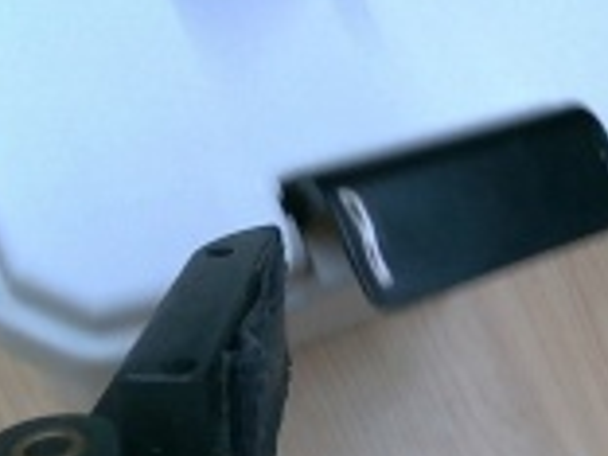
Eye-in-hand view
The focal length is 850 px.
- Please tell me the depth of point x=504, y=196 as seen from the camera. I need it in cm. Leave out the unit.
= 15.5
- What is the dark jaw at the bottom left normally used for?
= Gripping objects
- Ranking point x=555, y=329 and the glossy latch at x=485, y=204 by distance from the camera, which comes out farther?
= point x=555, y=329
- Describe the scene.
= A large white object with a rounded rim sits on a light wood-grain surface. A glossy black flap sticks out from its edge on the right. A dark gripper finger reaches in from the bottom left, and the picture is rather blurry.
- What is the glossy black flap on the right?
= Probably a latch
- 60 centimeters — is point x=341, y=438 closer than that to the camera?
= Yes
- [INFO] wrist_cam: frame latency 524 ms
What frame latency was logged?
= The logged frame latency was 524 ms.
